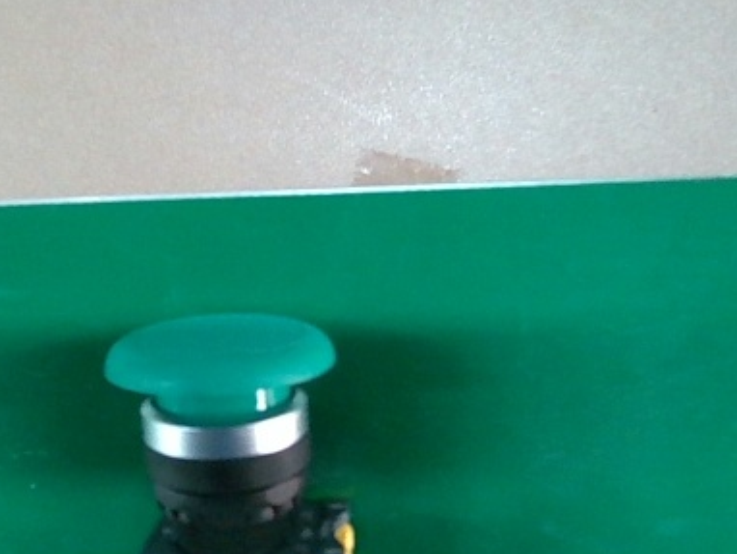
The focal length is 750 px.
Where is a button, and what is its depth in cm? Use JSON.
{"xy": [220, 360], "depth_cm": 12.8}
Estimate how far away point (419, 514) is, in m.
0.149
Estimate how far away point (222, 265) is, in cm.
14.3
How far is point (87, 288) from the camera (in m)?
0.146
